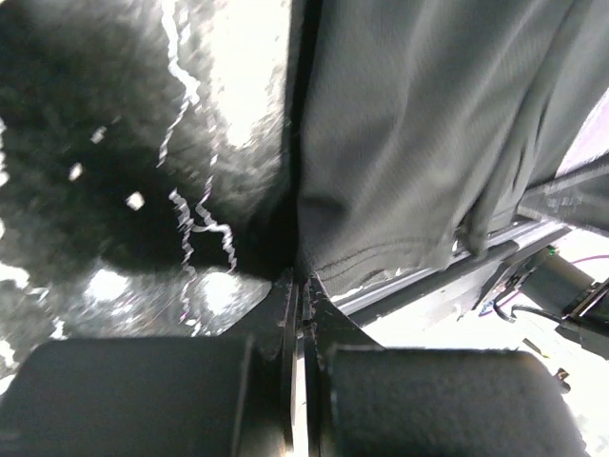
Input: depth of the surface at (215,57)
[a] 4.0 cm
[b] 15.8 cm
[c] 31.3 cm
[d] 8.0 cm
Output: d
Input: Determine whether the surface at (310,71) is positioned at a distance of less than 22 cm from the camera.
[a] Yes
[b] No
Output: a
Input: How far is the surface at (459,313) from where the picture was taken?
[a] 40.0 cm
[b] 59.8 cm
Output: a
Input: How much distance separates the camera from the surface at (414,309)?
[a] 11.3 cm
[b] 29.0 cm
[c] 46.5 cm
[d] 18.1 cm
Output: b
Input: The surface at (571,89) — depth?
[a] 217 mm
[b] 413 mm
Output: a
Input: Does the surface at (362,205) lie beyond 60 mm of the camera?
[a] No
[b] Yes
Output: b
